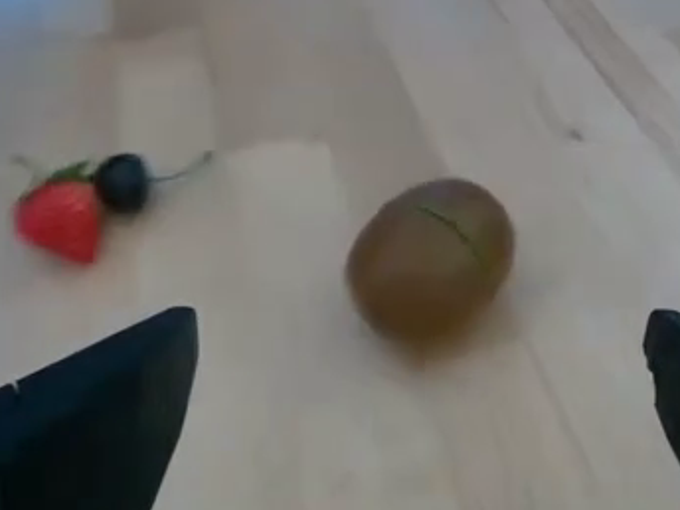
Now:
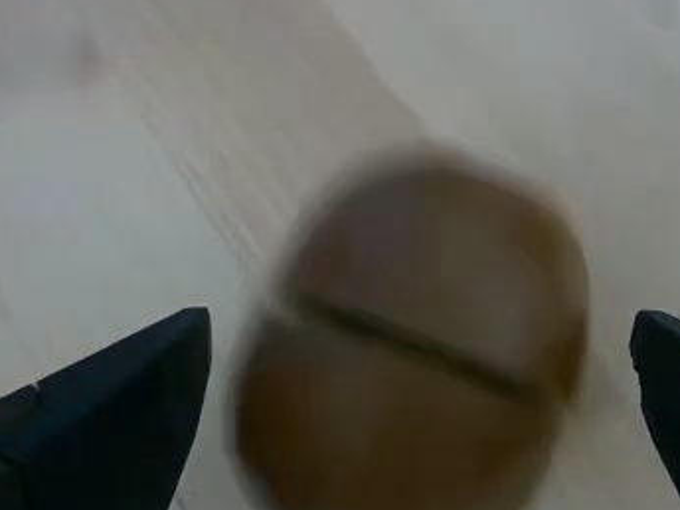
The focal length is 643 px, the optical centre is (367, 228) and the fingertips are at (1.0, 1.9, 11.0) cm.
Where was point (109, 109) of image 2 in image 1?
[317, 160]
